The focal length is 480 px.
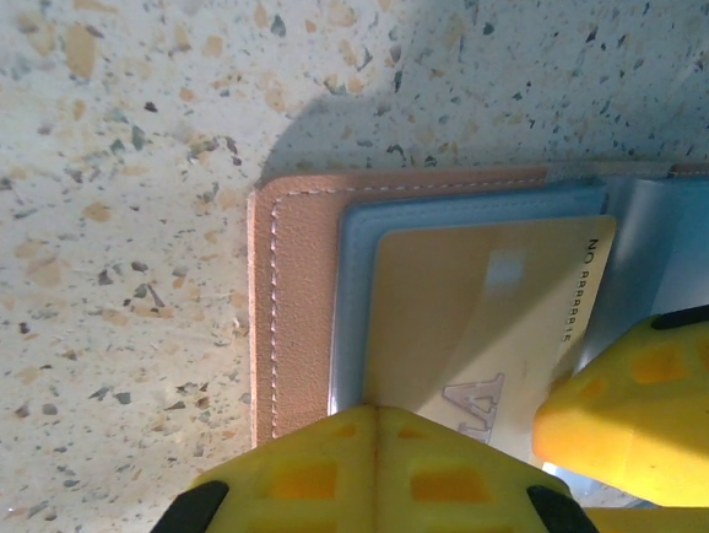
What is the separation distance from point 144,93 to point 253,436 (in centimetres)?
6.4

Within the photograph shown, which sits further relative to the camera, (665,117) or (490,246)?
(665,117)

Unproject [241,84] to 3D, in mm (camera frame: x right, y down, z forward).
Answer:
(-16, -25, 66)

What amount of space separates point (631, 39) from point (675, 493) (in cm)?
9.5

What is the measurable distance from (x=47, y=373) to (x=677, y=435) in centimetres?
11.3

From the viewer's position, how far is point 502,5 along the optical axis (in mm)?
79

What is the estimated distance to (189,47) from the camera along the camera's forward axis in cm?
6.1

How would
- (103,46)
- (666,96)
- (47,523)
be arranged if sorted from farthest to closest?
1. (666,96)
2. (47,523)
3. (103,46)

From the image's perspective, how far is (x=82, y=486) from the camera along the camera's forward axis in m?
0.08

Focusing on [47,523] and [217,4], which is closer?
[217,4]

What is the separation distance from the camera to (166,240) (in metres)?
0.07

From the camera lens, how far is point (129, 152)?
0.06 m

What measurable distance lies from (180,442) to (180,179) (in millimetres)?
48

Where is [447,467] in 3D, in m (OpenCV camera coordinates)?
(0.014, 0.030, 0.071)

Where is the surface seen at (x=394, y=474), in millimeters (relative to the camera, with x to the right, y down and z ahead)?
(6, 29, 66)

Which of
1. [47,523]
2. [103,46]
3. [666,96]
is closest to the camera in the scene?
[103,46]

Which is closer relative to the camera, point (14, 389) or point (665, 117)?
point (14, 389)

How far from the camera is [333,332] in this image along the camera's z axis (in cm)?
8.6

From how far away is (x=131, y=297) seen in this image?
0.234ft

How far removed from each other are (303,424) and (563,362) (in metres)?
0.06

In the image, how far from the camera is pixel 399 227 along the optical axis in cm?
7.9

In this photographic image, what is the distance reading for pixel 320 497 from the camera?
0.237 feet

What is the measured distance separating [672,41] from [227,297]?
108 mm
